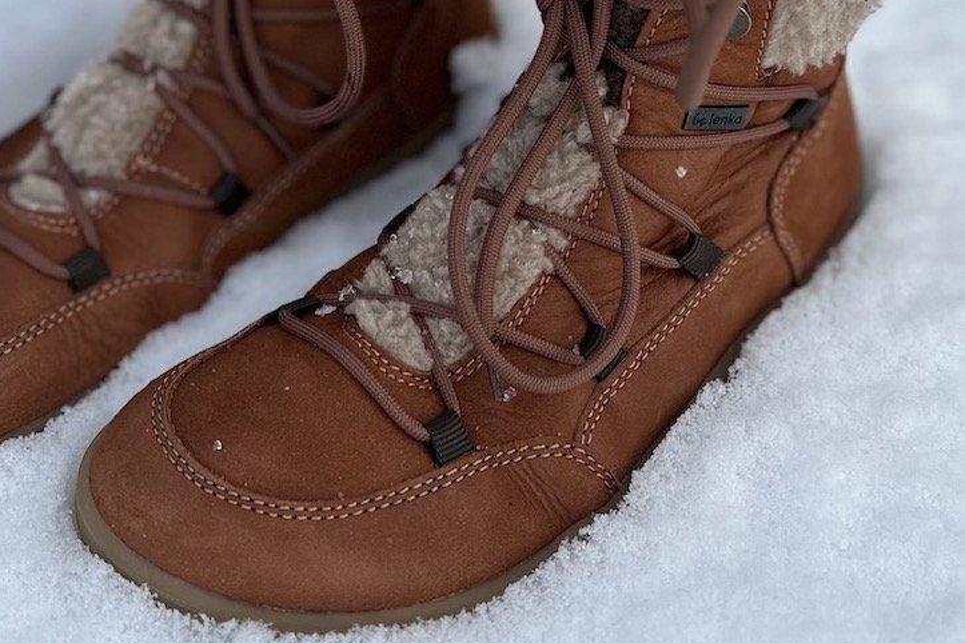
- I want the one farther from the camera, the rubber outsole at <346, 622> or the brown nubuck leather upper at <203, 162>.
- The brown nubuck leather upper
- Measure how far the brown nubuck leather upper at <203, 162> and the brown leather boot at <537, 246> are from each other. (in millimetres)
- 125 mm
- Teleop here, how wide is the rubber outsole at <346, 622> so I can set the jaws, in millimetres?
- 84 mm
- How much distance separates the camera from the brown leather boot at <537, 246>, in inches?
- 20.3 in
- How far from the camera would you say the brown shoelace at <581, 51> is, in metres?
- 0.503 m
